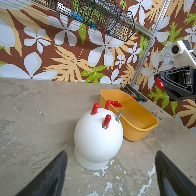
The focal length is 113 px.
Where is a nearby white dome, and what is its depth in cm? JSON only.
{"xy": [98, 139], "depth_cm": 22.3}
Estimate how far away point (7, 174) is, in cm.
20.3
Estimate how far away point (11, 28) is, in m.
0.413
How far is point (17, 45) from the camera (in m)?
0.446
